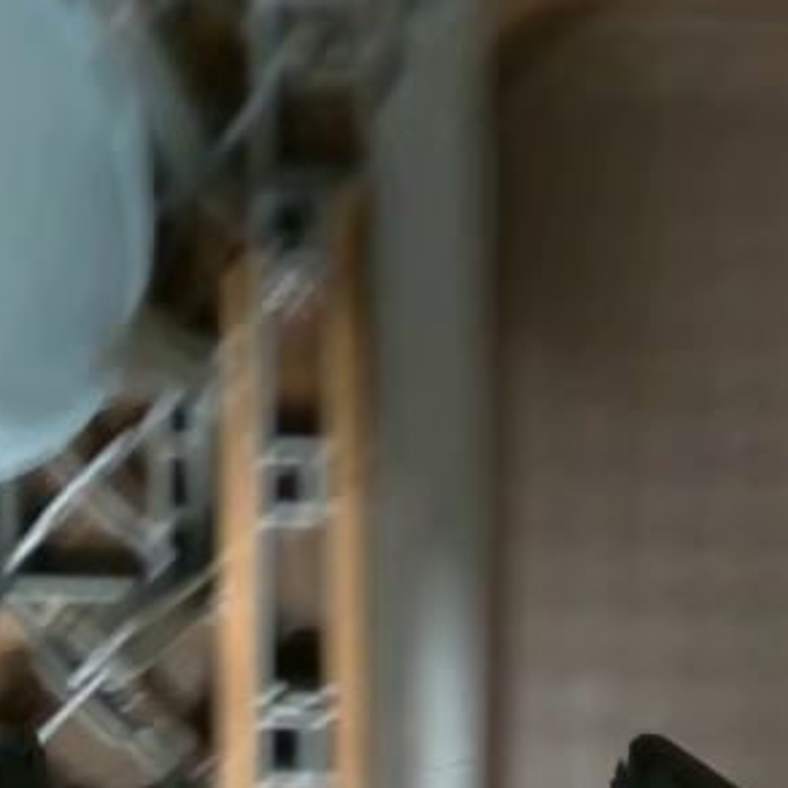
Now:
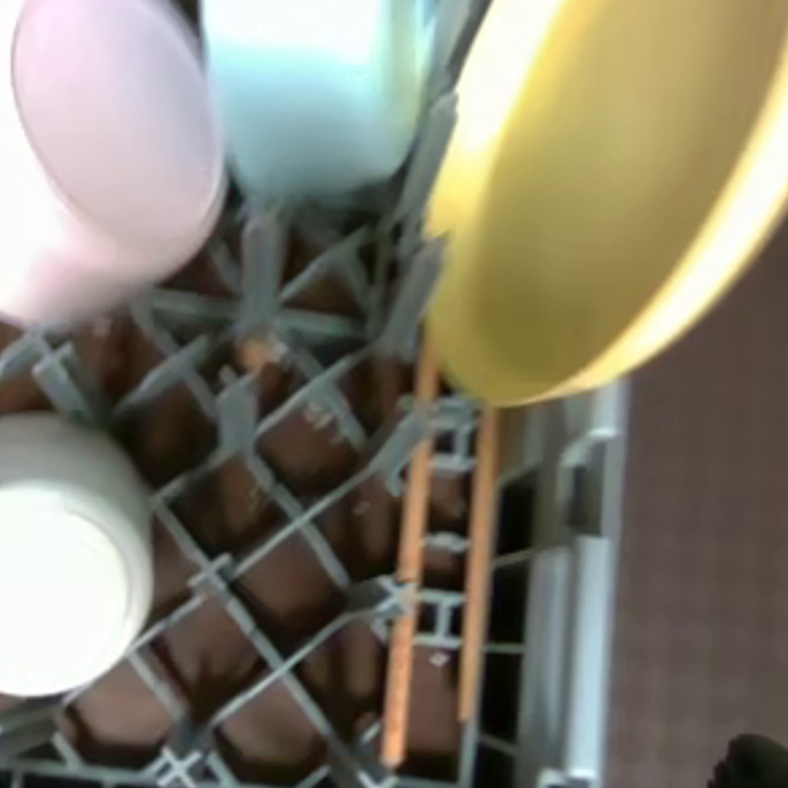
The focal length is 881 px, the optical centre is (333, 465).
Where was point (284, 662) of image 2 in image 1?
out of view
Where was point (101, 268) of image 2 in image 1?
out of view
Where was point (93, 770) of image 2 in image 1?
out of view
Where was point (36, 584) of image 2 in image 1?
out of view
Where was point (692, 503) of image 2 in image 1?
[744, 754]
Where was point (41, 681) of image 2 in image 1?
out of view
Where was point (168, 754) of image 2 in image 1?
out of view
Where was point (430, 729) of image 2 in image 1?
out of view
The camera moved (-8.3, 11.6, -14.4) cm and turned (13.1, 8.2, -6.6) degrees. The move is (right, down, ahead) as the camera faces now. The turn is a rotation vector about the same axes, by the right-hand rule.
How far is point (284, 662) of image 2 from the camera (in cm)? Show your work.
Match in image 1: out of view, so can't triangulate
Depth by eye ≈ 31.5 cm
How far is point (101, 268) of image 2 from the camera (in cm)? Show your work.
Match in image 1: out of view, so can't triangulate
Depth by eye ≈ 26.2 cm
